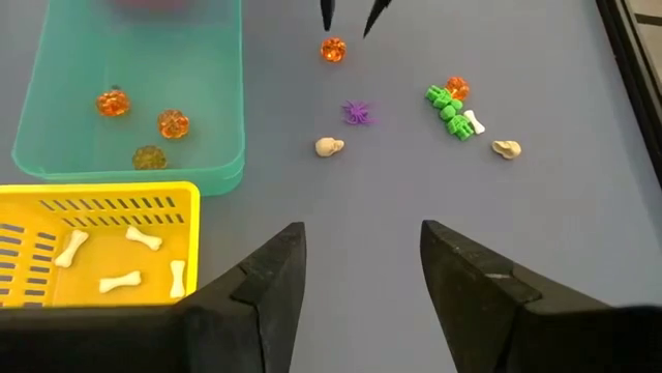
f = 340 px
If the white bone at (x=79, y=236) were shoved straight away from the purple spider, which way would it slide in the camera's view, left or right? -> left
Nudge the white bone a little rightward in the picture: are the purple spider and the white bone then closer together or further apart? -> closer together
